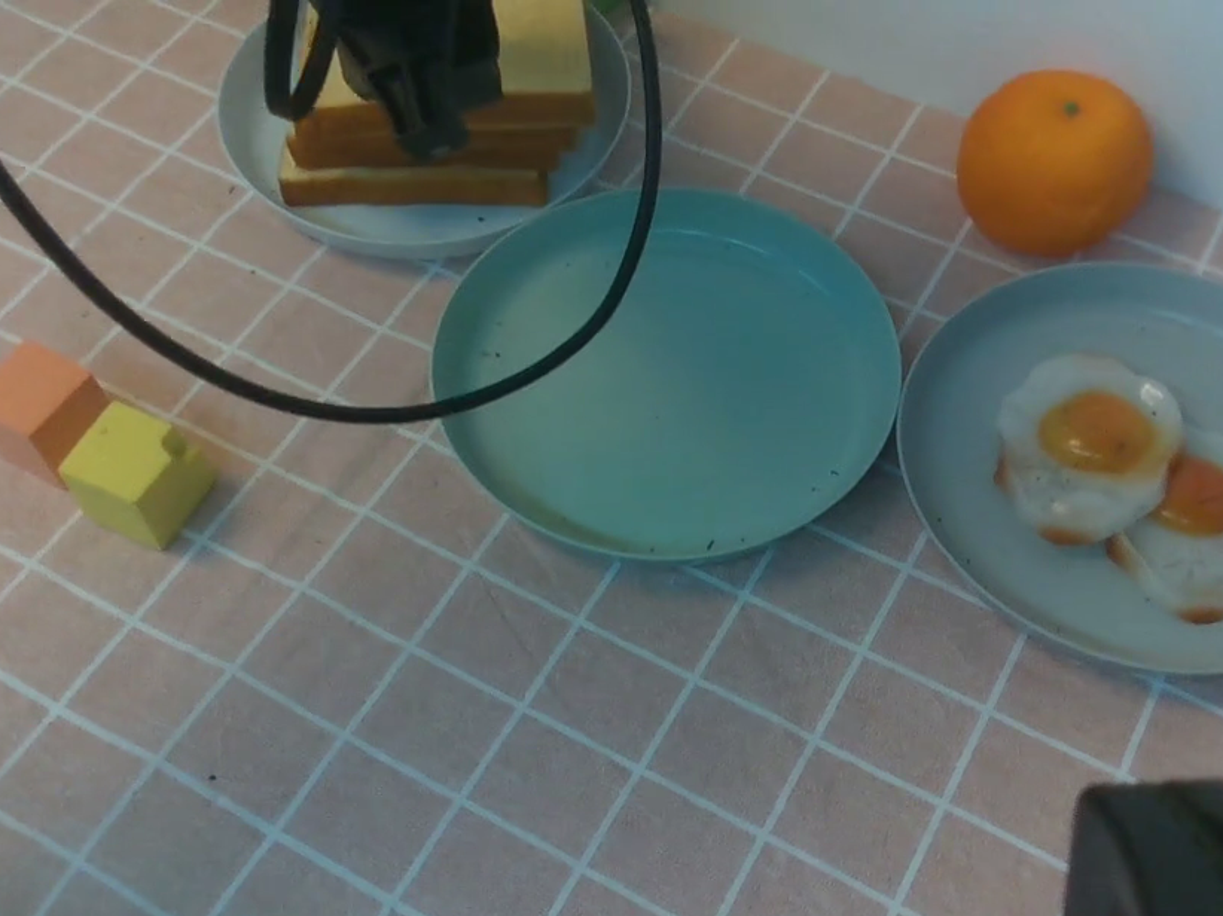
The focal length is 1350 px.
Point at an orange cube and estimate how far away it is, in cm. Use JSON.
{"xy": [37, 403], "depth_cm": 50.7}
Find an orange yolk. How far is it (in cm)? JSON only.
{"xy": [1095, 429], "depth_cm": 51.8}
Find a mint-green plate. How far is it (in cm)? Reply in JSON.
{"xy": [705, 429], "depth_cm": 53.9}
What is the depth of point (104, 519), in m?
0.513
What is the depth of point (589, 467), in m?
0.530
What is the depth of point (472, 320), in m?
0.561
